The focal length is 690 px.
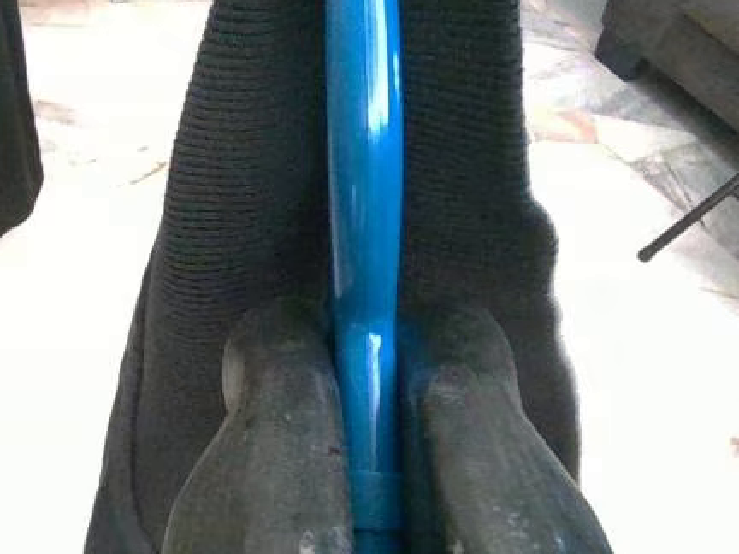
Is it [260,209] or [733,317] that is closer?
[260,209]

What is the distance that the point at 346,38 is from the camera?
84 millimetres

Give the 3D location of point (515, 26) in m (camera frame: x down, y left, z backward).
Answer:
(-0.032, -0.018, -0.090)

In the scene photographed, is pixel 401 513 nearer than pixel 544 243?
Yes

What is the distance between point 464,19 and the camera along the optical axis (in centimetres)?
9.0

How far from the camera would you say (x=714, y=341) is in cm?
119.0

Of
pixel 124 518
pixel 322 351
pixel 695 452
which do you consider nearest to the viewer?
pixel 322 351

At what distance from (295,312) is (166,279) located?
0.085 feet

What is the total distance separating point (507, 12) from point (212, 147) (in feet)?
0.141

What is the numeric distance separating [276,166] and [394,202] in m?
0.023

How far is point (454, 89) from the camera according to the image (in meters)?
0.093

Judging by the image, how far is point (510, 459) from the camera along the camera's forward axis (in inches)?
2.49

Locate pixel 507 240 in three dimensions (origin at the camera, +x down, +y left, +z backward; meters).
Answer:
(-0.005, -0.020, -0.103)

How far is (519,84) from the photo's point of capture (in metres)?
0.093

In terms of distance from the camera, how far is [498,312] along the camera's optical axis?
110 mm

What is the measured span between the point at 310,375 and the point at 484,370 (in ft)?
0.067

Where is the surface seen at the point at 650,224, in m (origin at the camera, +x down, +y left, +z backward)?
(-0.096, -0.527, -1.358)

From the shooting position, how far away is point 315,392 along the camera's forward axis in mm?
72

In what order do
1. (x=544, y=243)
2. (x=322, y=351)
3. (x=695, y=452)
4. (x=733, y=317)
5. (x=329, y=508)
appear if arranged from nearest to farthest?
(x=329, y=508), (x=322, y=351), (x=544, y=243), (x=695, y=452), (x=733, y=317)

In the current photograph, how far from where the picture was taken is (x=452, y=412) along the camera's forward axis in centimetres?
7.0

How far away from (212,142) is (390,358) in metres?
0.040

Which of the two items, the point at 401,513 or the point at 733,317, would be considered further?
the point at 733,317

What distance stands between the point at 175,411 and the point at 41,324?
0.866 meters
